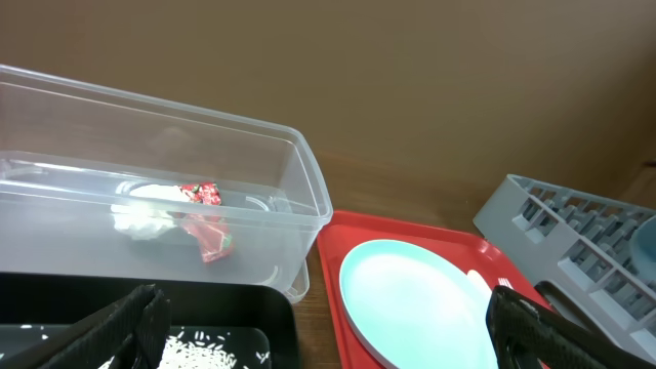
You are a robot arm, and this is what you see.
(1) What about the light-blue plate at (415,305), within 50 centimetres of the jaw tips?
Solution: Yes
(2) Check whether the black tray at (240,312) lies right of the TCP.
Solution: No
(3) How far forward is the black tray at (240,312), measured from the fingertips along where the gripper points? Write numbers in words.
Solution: Twelve centimetres
